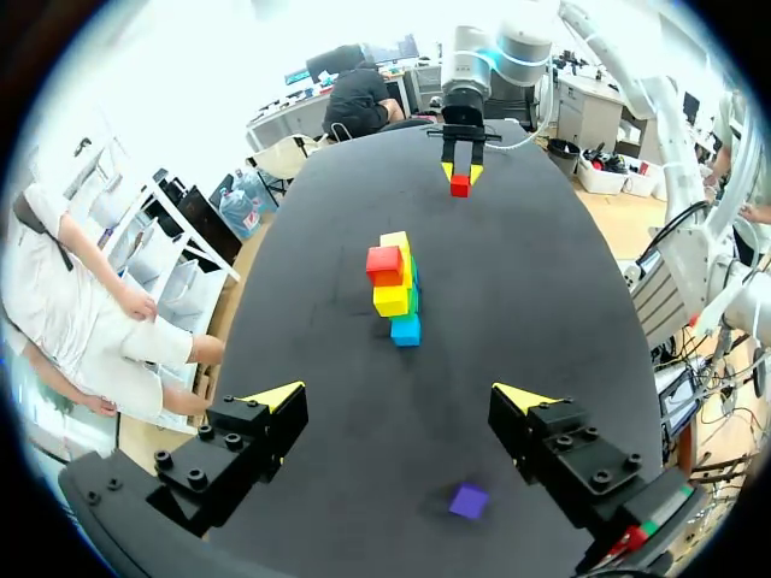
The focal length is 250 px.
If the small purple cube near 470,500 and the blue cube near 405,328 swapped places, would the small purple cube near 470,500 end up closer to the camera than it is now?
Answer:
no
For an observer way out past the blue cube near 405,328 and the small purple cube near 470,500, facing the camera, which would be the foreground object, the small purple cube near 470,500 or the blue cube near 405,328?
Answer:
the blue cube
